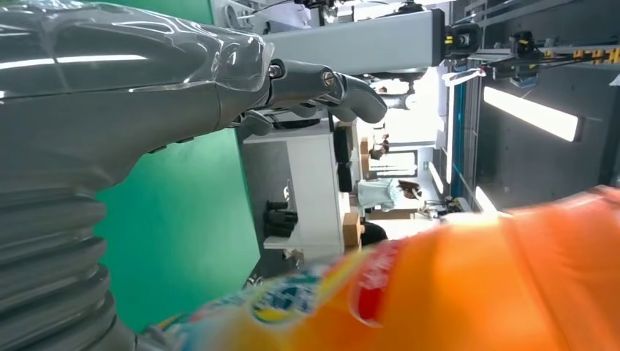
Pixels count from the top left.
(1) How much distance separates the camera from the surface at column 334, row 63? Measure in metres. Reply in plain English.
Solution: The z-distance from the camera to the surface at column 334, row 63 is 1.37 m.
